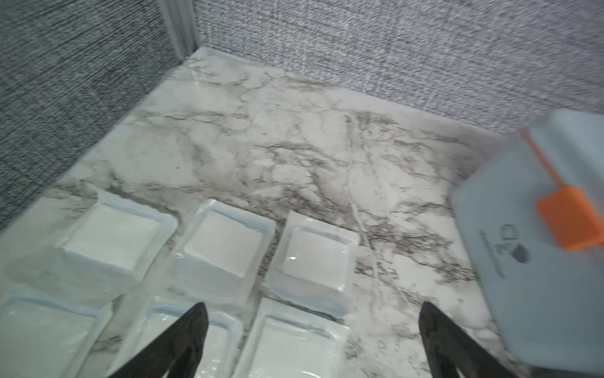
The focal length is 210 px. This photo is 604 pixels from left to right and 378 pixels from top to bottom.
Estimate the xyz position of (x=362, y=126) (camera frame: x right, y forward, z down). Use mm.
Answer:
(98, 384, -112)

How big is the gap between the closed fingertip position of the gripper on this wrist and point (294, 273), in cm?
14.7

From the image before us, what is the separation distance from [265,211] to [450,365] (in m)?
0.23

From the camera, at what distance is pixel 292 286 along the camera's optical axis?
23.0 centimetres

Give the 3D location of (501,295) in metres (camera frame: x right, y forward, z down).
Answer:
(0.218, 0.238, 0.109)

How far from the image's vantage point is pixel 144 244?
0.744ft

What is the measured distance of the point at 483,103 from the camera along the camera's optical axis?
0.45 metres

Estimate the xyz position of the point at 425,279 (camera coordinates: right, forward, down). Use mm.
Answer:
(143, 257, 99)

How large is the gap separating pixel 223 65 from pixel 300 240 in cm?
36.7

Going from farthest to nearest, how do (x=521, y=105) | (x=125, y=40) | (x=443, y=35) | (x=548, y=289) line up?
(x=521, y=105) → (x=443, y=35) → (x=125, y=40) → (x=548, y=289)

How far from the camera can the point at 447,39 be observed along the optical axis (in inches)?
15.20

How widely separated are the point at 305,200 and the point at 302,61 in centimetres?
31.9

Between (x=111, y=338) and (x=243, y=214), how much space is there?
15.4 centimetres

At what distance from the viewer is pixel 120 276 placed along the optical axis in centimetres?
21.0

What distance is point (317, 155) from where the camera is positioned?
333 millimetres

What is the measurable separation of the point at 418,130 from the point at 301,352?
39.0 centimetres

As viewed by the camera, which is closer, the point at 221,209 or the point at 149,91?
the point at 221,209

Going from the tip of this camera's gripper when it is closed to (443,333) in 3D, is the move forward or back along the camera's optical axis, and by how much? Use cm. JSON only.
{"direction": "back", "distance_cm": 1.9}

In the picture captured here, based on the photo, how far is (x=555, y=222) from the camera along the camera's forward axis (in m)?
0.19

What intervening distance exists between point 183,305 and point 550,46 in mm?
654

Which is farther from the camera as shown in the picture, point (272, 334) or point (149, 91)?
point (149, 91)

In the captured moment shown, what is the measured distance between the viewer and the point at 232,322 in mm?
206

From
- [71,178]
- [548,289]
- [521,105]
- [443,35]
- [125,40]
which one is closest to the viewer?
[548,289]

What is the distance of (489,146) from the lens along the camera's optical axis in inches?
16.16

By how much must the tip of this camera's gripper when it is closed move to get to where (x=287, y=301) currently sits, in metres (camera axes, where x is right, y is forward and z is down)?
(-0.022, 0.129, 0.058)

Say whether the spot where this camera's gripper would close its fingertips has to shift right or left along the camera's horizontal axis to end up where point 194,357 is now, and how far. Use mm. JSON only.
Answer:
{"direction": "left", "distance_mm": 46}

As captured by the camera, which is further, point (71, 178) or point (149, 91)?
point (149, 91)
